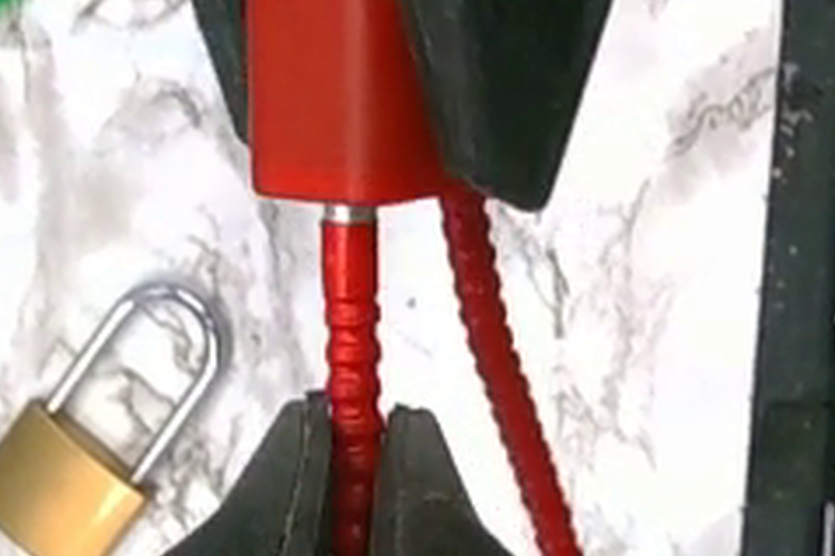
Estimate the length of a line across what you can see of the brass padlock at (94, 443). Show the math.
True size ≈ 11.4 cm
Edge pixels: (18, 546), (204, 297)
Size in the image = √((204 - 18)² + (546 - 297)²) = 311 px
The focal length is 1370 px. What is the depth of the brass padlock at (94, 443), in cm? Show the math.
Depth = focal length × true size / size in the image = 1370 × 11.4 / 311 = 50.2 cm
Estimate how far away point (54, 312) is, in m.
0.507
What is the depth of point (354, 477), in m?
0.127
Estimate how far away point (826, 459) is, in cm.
46.6
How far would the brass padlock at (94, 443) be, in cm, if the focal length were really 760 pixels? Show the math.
Depth = focal length × true size / size in the image = 760 × 11.4 / 311 = 27.9 cm
